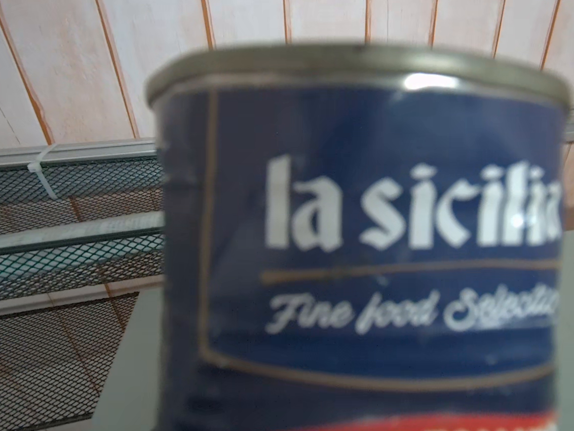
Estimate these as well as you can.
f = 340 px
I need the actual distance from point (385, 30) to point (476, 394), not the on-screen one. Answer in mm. 327
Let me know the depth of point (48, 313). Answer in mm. 399
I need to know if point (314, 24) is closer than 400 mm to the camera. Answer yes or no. yes
